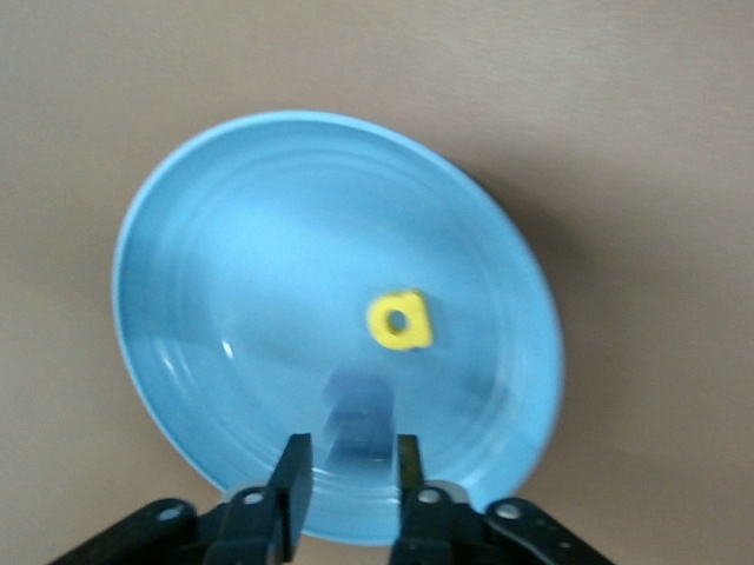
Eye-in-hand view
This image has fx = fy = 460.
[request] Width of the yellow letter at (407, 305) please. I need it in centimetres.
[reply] Around 2.6 centimetres, I'd say.
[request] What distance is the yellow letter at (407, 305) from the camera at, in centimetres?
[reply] Close to 18.7 centimetres.
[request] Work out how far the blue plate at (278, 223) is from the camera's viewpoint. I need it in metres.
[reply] Maybe 0.193 metres.
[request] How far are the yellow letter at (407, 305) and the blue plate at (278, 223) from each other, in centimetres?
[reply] ~6.4 centimetres
